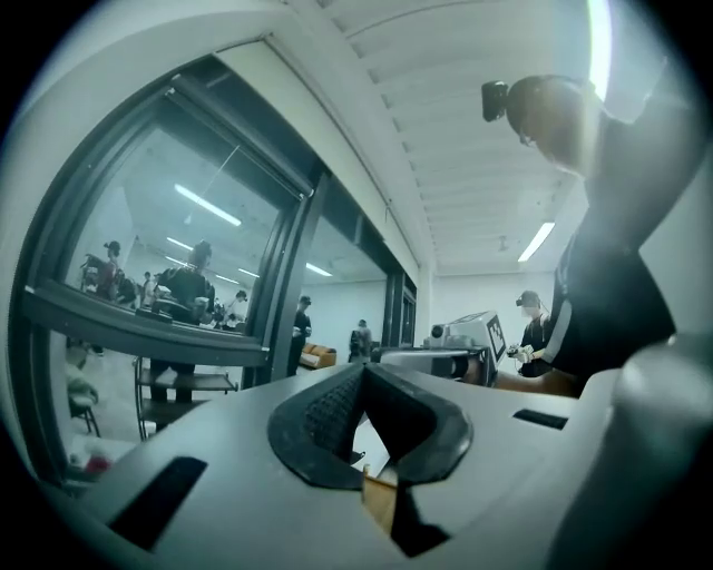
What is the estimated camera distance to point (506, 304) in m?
2.64

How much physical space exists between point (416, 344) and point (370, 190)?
2.36 meters

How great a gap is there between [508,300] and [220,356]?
406.2 centimetres

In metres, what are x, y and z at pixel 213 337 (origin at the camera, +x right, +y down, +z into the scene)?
(-0.465, 0.176, 0.428)

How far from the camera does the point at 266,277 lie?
2.243 feet

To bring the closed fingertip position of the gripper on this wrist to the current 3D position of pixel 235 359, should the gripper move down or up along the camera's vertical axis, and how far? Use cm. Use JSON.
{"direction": "down", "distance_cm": 21.1}

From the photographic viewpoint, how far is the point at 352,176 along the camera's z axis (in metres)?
1.07

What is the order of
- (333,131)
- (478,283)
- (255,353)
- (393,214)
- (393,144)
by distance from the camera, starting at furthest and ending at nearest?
(478,283)
(393,214)
(393,144)
(333,131)
(255,353)

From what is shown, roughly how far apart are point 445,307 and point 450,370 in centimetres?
341.1

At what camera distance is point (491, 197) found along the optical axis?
158.7 centimetres

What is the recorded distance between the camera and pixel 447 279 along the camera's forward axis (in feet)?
10.79

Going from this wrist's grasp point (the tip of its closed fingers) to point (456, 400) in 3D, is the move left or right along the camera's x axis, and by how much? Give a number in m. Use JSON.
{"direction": "right", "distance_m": 0.035}

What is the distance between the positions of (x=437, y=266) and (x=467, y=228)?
1.27m

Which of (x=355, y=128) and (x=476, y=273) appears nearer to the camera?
(x=355, y=128)

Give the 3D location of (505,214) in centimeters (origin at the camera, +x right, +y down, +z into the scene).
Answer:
(198.7, -93.7, 174.1)

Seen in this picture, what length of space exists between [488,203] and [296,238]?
7.502 feet

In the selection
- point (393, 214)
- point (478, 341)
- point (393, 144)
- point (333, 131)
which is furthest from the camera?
point (393, 214)

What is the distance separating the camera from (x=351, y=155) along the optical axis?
1.08 m

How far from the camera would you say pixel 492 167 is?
1.24 metres

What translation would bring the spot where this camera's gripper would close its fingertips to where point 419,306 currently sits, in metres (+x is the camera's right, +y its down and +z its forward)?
(1.041, 0.345, 2.646)

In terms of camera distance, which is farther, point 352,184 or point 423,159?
point 423,159

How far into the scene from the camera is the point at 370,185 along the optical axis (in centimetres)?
133.6

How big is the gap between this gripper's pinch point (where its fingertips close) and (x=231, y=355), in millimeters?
600

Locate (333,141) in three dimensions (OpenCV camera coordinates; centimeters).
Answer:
(-15.6, -91.3, 88.6)

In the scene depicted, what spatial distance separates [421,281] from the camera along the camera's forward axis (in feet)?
9.41

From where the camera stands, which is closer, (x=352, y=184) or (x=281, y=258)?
(x=281, y=258)

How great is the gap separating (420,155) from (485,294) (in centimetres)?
286.5
